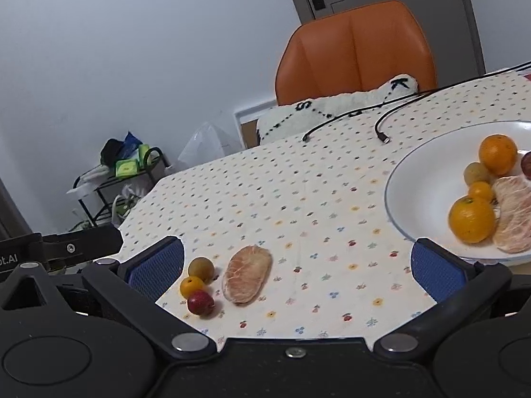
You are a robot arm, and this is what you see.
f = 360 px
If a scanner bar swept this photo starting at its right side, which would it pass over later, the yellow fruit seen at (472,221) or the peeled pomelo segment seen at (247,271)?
the peeled pomelo segment

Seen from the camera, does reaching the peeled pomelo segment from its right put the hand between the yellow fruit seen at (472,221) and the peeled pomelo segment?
yes

